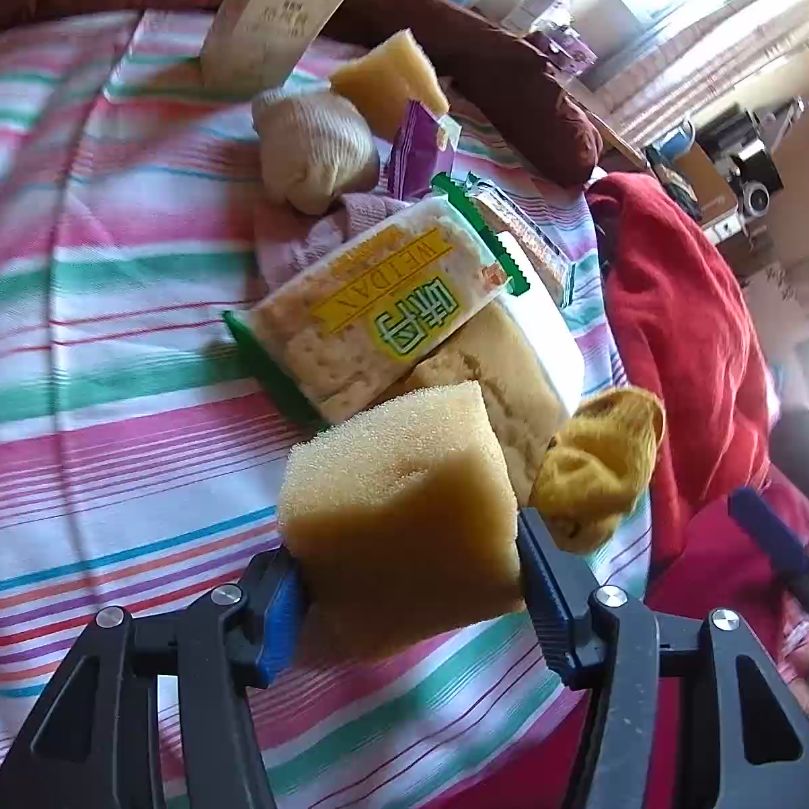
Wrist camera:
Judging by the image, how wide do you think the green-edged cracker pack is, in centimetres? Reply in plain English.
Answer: 4.8 cm wide.
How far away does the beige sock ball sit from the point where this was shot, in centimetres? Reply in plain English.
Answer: 14.6 cm or so.
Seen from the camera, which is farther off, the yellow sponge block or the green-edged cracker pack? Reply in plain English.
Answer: The green-edged cracker pack, it's more distant.
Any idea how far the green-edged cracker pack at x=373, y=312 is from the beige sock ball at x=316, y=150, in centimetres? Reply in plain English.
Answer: Around 8.0 cm, point to point.
